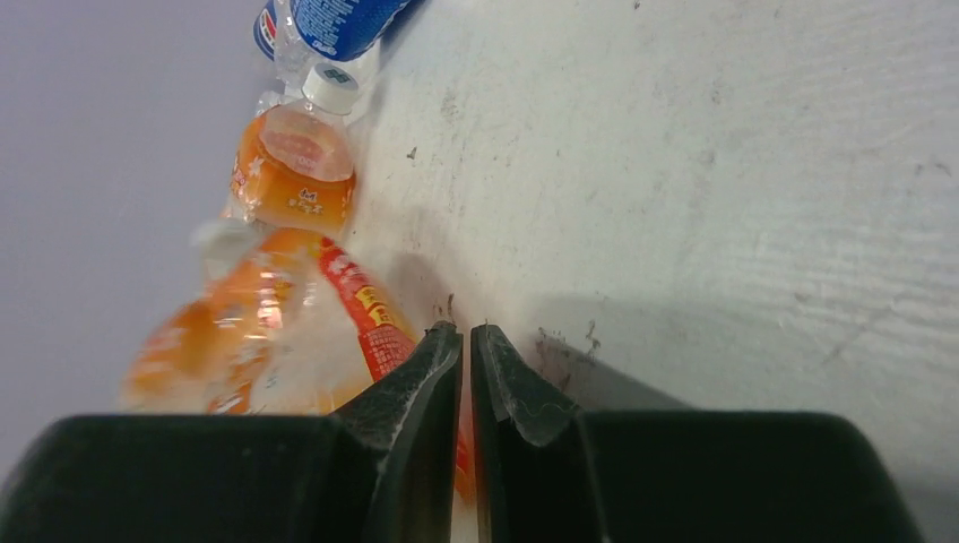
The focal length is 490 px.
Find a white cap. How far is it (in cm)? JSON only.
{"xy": [330, 87], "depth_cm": 28.4}
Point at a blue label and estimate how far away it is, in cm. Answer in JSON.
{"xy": [340, 25], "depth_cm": 27.4}
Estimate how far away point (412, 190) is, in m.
0.25
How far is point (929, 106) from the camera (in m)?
0.08
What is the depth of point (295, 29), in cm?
30.1
